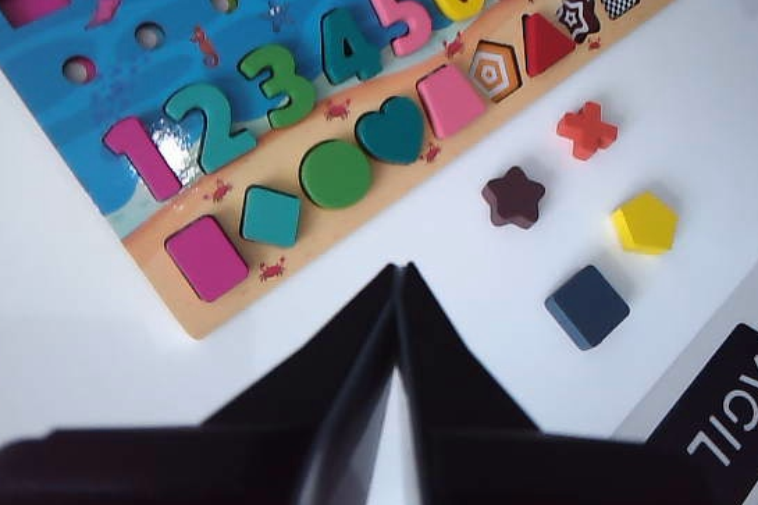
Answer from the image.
Work out how far the gripper fingertips are from the yellow pentagon at (646, 223).
Measured at the fingertips, my distance to the yellow pentagon at (646, 223) is 260 millimeters.
